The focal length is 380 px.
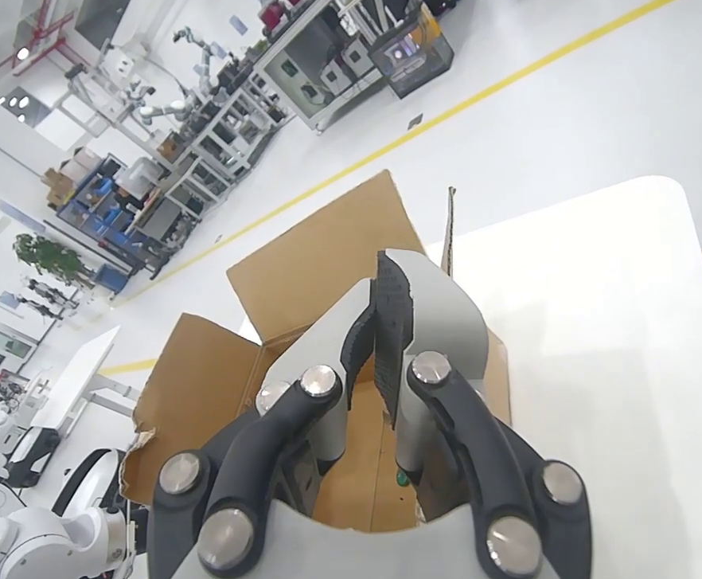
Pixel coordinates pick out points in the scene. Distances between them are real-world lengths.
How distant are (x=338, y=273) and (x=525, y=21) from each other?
9.005ft

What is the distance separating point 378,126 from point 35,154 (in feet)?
16.369

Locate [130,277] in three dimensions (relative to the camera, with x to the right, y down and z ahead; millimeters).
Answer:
(-3162, -176, 5618)

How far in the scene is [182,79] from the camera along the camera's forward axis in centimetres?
563.7

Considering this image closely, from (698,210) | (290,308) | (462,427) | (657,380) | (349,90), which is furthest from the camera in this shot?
(349,90)

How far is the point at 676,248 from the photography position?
0.370 m

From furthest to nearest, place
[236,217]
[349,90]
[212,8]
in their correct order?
[212,8] → [236,217] → [349,90]

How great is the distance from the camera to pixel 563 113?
154.1cm

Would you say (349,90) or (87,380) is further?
(349,90)

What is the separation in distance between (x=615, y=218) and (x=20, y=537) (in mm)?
780

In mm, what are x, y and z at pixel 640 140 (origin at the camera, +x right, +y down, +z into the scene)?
(1007, -521, 1197)

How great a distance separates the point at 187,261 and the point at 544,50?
398.4 cm

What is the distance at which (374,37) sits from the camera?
9.622 ft

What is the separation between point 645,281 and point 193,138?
524.1 centimetres

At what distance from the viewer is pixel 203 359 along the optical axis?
0.524 meters

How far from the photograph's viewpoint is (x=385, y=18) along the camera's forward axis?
107.55 inches

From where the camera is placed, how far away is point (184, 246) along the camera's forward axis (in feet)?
16.361

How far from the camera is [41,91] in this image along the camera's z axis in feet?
19.172

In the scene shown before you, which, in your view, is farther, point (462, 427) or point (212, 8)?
point (212, 8)

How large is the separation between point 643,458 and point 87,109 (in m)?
6.748

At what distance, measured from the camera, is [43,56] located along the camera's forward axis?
5.881m

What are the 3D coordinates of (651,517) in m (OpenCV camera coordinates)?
(0.245, 0.188, 0.282)

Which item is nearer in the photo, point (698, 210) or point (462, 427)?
point (462, 427)
